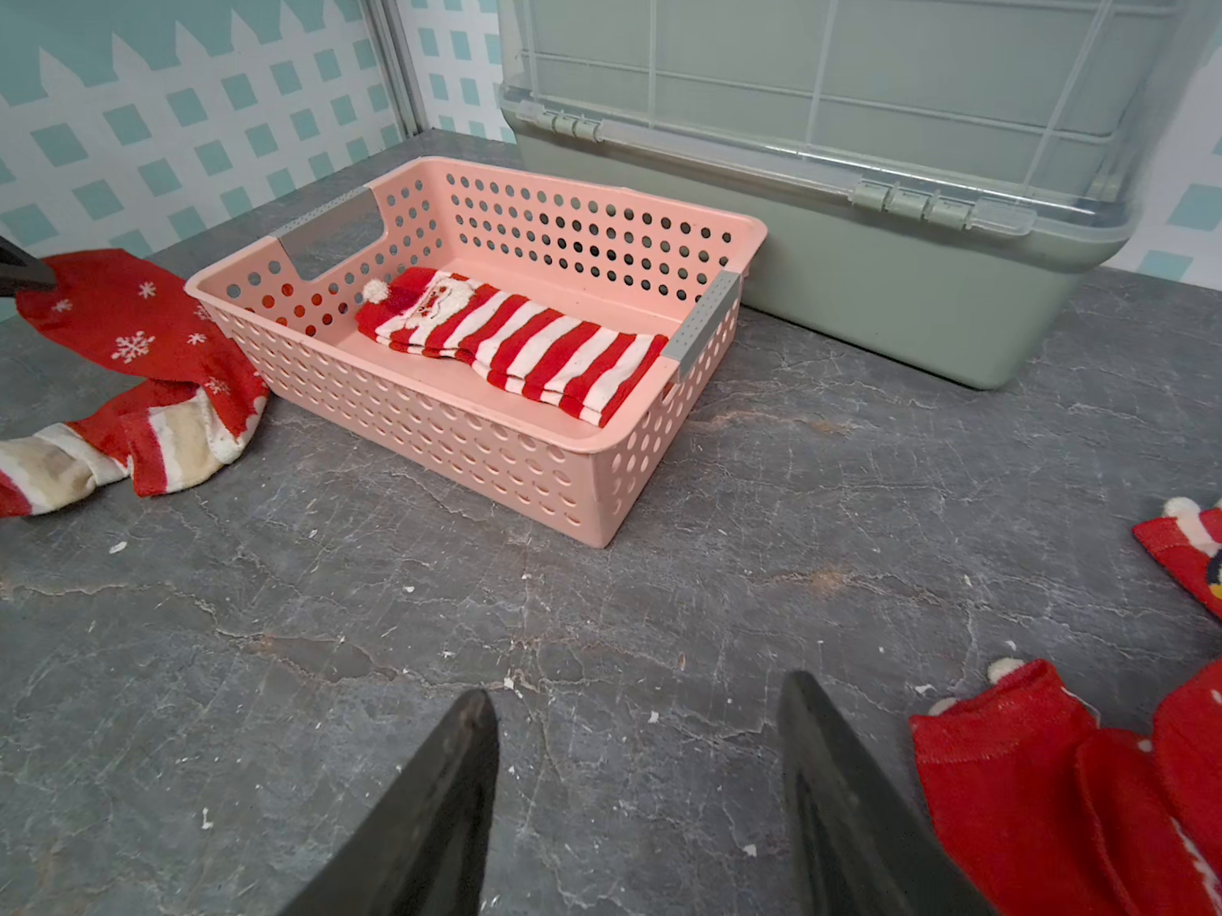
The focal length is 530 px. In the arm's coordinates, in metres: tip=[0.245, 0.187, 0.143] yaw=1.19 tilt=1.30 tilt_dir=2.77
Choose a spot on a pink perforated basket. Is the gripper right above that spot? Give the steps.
Pink perforated basket: pixel (632, 260)
Spot straight below the gripper: (647, 888)
Gap right in the image ≈ -0.004 m
Gap up in the image ≈ 0.345 m
Image right, in the arm's axes = (cos(yaw), sin(yaw)) = (cos(1.19), sin(1.19)) = (0.372, 0.928)
Image up, in the arm's axes = (-sin(yaw), cos(yaw)) = (-0.928, 0.372)
Move = gap right · image right + gap up · image up = -0.004 · (0.372, 0.928) + 0.345 · (-0.928, 0.372) = (-0.322, 0.125) m
Goal = tip + move = (0.245, 0.187) + (-0.322, 0.125) = (-0.077, 0.312) m
Distance to move = √((-0.322)² + 0.125²) = 0.345 m
Lined up (within 0.02 m)? 0.345 ≥ 0.02, so no
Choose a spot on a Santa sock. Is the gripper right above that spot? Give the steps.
Santa sock: pixel (538, 352)
Spot straight below the gripper: (647, 888)
Gap right in the image ≈ -0.067 m
Gap up in the image ≈ 0.257 m
Image right, in the arm's axes = (cos(yaw), sin(yaw)) = (cos(1.19), sin(1.19)) = (0.372, 0.928)
Image up, in the arm's axes = (-sin(yaw), cos(yaw)) = (-0.928, 0.372)
Move = gap right · image right + gap up · image up = -0.067 · (0.372, 0.928) + 0.257 · (-0.928, 0.372) = (-0.263, 0.033) m
Goal = tip + move = (0.245, 0.187) + (-0.263, 0.033) = (-0.018, 0.220) m
Distance to move = √((-0.263)² + 0.033²) = 0.265 m
Lined up (within 0.02 m)? 0.265 ≥ 0.02, so no
